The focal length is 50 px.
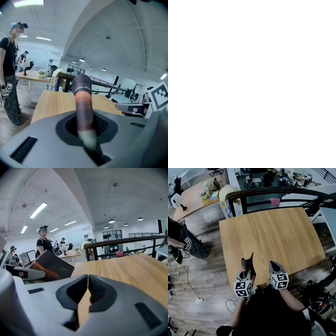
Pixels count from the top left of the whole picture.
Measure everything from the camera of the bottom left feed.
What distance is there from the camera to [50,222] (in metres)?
4.17

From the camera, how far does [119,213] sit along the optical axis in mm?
3223

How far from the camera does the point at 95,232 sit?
6.26m

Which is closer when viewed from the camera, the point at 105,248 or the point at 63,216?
the point at 63,216

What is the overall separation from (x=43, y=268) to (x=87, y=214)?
238.8 centimetres

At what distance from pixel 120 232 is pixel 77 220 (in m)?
5.76

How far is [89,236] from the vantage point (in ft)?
17.53

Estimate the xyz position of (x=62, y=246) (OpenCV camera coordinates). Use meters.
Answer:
(-0.642, -0.159, 1.417)

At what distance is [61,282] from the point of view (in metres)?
0.07

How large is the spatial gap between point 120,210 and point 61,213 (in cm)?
499.1

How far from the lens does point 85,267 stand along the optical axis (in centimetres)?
62.4

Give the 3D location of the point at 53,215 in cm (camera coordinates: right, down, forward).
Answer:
(-257.1, -298.2, 315.0)

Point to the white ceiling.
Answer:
(80, 194)

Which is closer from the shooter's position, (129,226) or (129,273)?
(129,273)

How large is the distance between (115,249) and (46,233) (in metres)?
7.69

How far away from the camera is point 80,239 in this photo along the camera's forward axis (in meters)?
5.40

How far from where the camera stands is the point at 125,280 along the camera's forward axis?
11.08 inches

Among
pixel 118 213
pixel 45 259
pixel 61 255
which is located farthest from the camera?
pixel 118 213
